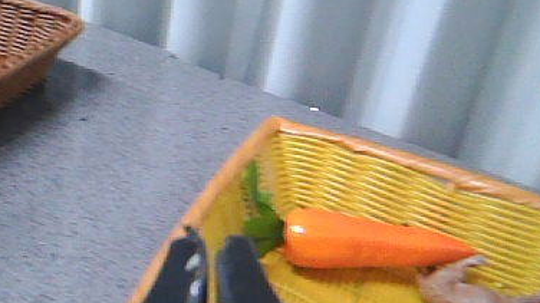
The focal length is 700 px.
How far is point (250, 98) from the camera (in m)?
0.75
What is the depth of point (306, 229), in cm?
48.8
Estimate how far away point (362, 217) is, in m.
0.55
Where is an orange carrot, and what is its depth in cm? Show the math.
Location: (325, 239)
Opposite edges: (285, 238), (453, 238)
Apparent size = 453 - 285 = 168 px
Actual size ≈ 12.4 cm
Distance = focal length · actual size / apparent size = 700 · 12.4 / 168 = 51.7 cm
